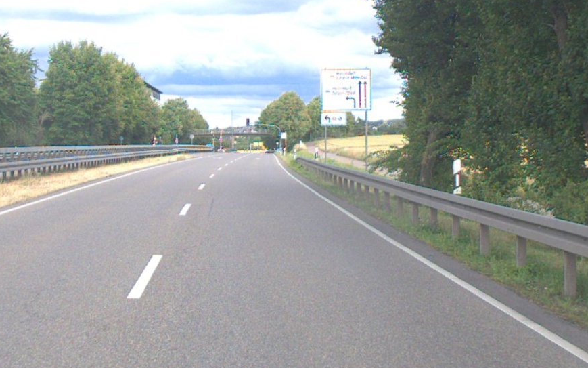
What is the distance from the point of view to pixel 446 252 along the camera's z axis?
15.6 m

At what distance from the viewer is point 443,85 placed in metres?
33.4

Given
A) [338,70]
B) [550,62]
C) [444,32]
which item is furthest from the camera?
[338,70]

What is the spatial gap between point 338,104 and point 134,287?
141 feet

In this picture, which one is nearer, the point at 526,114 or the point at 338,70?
the point at 526,114

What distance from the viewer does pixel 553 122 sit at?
20795 millimetres

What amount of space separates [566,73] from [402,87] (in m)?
20.2

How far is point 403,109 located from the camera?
3836 cm

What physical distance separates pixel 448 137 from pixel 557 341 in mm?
21005

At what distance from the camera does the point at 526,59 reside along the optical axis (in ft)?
66.5

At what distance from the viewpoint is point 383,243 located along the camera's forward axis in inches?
658

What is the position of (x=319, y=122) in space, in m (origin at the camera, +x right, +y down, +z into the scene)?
(1.22, -2.90, 54.24)

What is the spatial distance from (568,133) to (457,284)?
25.4 feet

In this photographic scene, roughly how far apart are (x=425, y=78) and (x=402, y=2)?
6401 mm

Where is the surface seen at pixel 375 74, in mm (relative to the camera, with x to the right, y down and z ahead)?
(4019, -5119, 53994)

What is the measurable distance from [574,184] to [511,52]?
3.97m

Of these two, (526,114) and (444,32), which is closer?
(526,114)

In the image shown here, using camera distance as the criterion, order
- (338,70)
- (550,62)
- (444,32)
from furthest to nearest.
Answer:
(338,70), (444,32), (550,62)

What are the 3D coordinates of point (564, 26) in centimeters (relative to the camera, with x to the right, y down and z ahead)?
(477, -264, 1940)

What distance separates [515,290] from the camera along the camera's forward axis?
11.7m

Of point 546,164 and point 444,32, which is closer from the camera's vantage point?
point 546,164

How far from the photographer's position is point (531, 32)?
806 inches

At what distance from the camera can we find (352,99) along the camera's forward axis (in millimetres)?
54176
